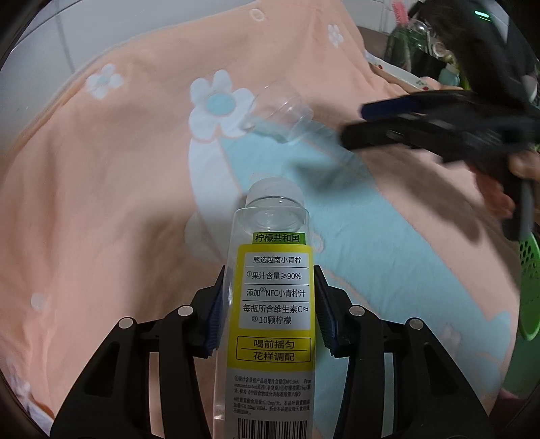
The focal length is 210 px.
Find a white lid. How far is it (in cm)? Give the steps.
Pixel: (274, 186)
Endpoints: (248, 191), (301, 191)
Size in the image = 301 - 248 = 53 px
Physical size ≈ 3.4 cm
Distance = focal length · physical size / size in the image = 210 · 3.4 / 53 = 13.5 cm
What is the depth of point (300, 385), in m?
0.061
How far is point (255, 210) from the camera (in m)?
0.105
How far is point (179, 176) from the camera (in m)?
0.190
